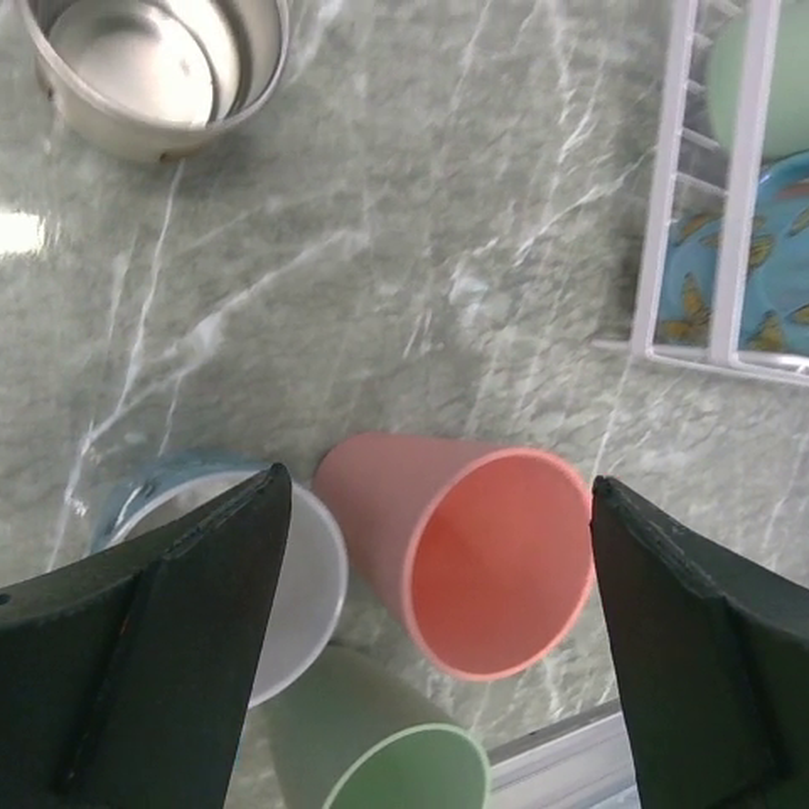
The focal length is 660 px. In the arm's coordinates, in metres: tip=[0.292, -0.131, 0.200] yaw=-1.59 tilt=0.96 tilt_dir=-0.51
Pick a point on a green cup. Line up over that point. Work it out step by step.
Green cup: at (358, 742)
Going straight down, the gripper lands at: (230, 417)
Error right in the image ≈ 0.022 m
Error up in the image ≈ -0.118 m
Image right, in the arm's axes = (cos(yaw), sin(yaw)) = (cos(-1.59), sin(-1.59)) = (-0.019, -1.000)
Image up, in the arm's axes = (-sin(yaw), cos(yaw)) = (1.000, -0.019)
Move = error right × image right + error up × image up = 0.022 × (-0.019, -1.000) + (-0.118) × (1.000, -0.019) = (-0.118, -0.020) m
Target = tip + move = (0.292, -0.131) + (-0.118, -0.020) = (0.174, -0.151) m
Distance to move = √((-0.118)² + (-0.020)²) = 0.120 m
Already lined up (within 0.02 m)? 0.120 ≥ 0.02, so no
